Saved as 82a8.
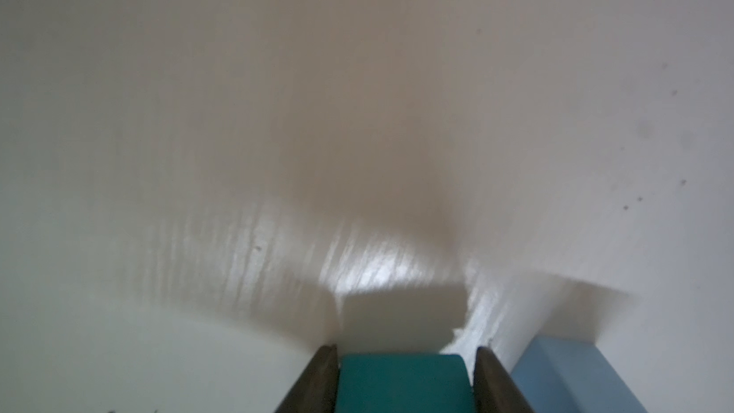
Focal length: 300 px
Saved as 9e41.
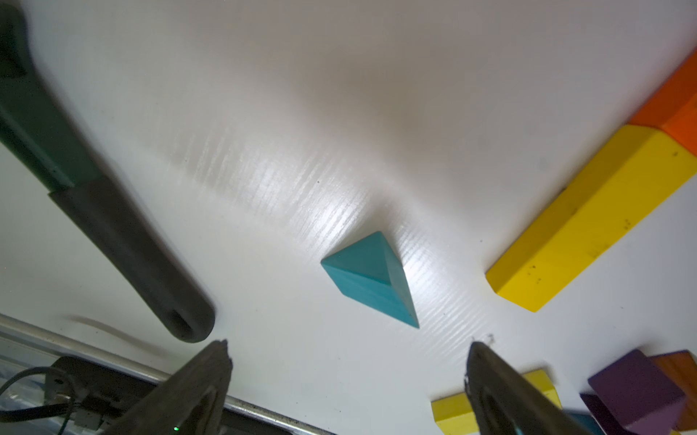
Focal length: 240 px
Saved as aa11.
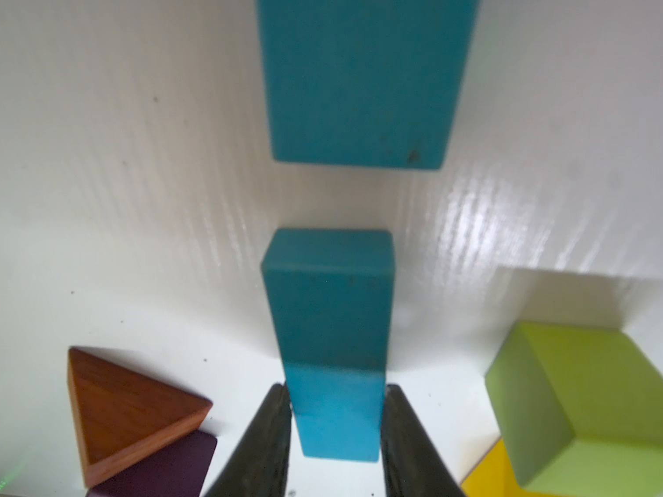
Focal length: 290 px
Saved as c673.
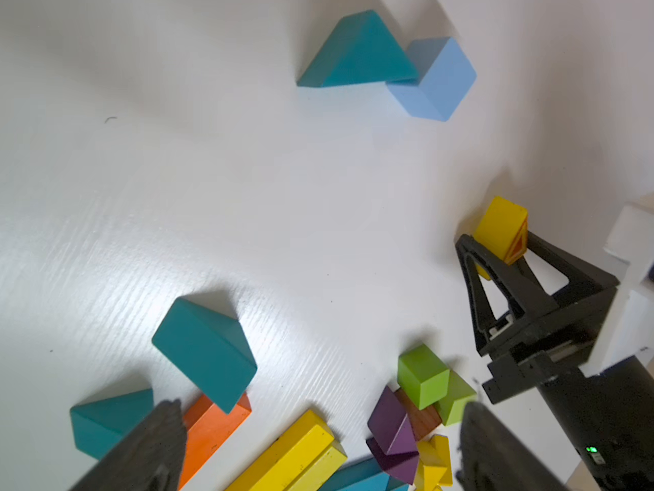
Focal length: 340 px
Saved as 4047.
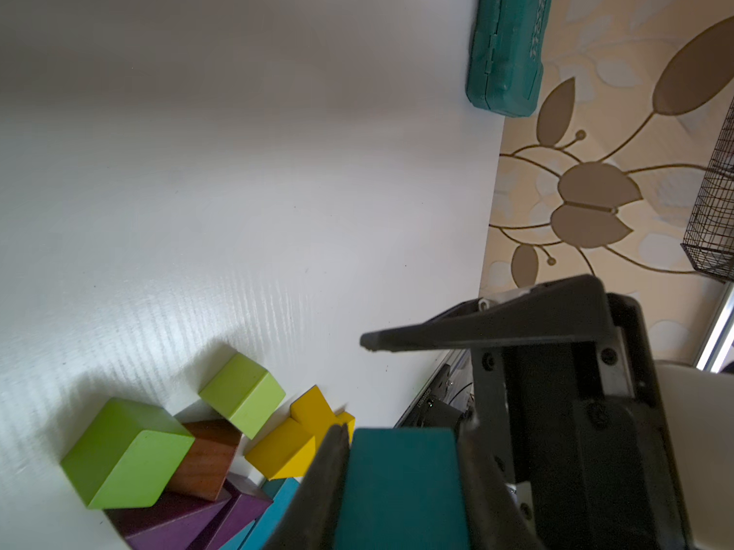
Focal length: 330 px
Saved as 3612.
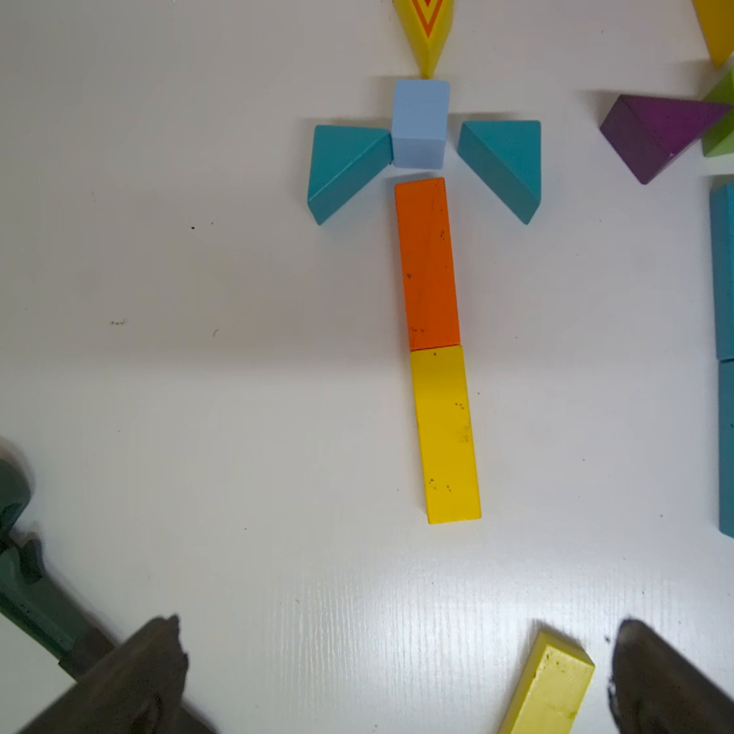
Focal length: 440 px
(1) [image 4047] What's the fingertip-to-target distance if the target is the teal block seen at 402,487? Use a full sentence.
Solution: The teal block seen at 402,487 lies roughly 1.9 cm from the fingertips.
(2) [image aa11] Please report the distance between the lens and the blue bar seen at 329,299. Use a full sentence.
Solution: The blue bar seen at 329,299 has a depth from the camera of 6.7 cm.
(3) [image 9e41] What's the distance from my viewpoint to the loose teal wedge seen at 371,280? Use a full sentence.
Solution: The distance between the lens and the loose teal wedge seen at 371,280 is 11.2 cm.
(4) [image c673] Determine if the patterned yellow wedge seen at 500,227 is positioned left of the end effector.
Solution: no
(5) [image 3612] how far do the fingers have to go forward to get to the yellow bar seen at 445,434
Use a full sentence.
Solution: Depth-wise, along the approach, the yellow bar seen at 445,434 lies in front of the fingers by 14.5 cm.
